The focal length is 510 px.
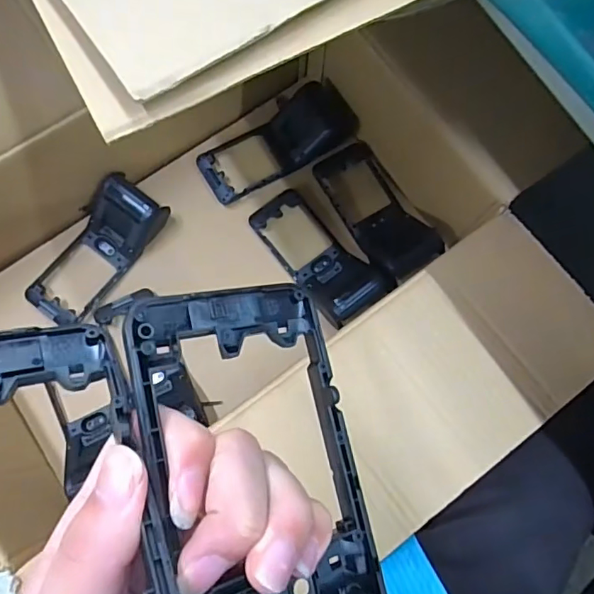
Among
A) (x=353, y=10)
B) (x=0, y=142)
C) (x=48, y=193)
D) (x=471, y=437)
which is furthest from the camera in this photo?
(x=48, y=193)

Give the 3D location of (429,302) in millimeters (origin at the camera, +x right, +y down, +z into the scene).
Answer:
(116, 5, 442)

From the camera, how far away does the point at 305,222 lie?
2.029ft

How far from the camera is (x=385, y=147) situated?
0.61 m

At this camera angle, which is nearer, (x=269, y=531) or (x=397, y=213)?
(x=269, y=531)

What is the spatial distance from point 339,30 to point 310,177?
37.2 centimetres

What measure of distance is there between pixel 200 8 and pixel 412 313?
28.7 centimetres

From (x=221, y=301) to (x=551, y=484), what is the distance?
35.5cm

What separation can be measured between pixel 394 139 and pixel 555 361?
312 mm

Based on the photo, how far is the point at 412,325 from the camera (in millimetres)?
435

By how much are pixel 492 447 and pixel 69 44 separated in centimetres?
40.3

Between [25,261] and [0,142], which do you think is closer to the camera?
[0,142]

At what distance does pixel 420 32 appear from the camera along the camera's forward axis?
1.683ft

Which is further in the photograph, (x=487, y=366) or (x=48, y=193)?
(x=48, y=193)

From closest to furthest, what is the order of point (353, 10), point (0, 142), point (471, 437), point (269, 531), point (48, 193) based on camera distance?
1. point (269, 531)
2. point (353, 10)
3. point (471, 437)
4. point (0, 142)
5. point (48, 193)

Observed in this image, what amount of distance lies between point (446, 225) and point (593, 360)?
225 millimetres

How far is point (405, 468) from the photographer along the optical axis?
407 millimetres

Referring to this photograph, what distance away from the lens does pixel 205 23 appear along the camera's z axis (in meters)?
0.24

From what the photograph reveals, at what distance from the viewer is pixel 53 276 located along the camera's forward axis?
1.976 feet

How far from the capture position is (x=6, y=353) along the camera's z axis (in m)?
0.16

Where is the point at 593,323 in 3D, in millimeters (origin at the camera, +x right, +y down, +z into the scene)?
(252, 23, 430)

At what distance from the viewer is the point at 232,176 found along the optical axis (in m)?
0.63

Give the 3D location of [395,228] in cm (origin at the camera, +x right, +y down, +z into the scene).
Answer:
(11.7, -8.1, 60.1)
